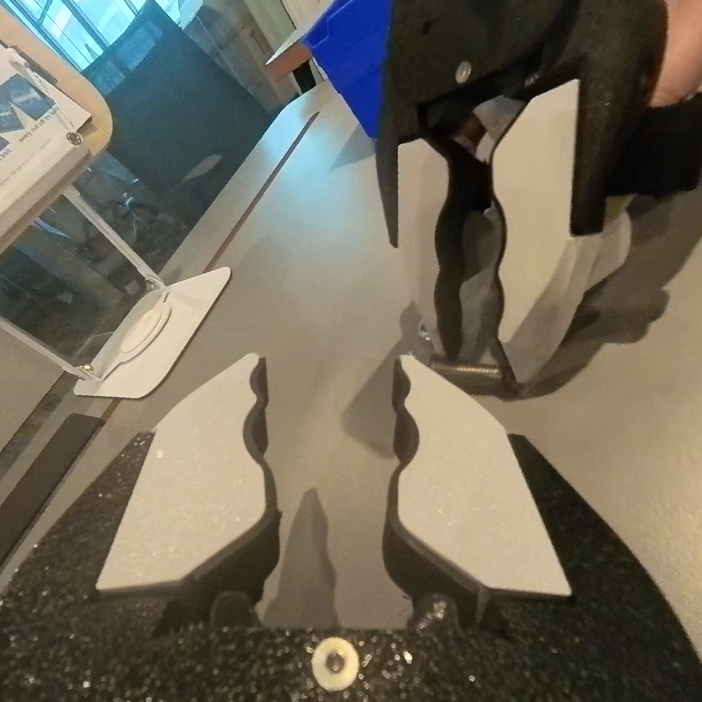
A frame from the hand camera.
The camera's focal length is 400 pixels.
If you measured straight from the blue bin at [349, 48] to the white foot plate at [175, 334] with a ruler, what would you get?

Approx. 30.0 cm

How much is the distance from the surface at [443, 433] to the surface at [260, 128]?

Approx. 140.9 cm

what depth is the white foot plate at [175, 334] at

Approx. 39.7 cm

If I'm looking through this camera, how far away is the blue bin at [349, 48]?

Approx. 36.6 cm

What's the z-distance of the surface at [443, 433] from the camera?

Approx. 9.3 cm

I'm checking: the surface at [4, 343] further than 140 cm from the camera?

Yes

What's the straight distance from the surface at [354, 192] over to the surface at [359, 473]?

Approx. 28.0 cm

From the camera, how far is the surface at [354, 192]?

Approx. 37.6 cm

